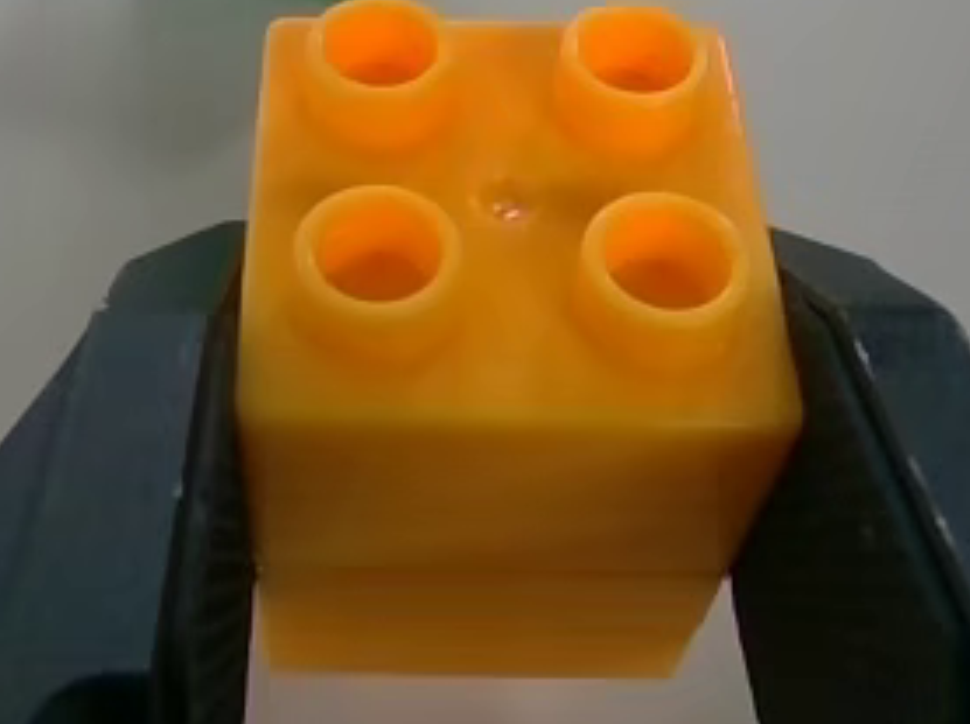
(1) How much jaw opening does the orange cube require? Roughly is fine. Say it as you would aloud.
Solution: three centimetres
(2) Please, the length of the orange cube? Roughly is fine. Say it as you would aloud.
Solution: five centimetres
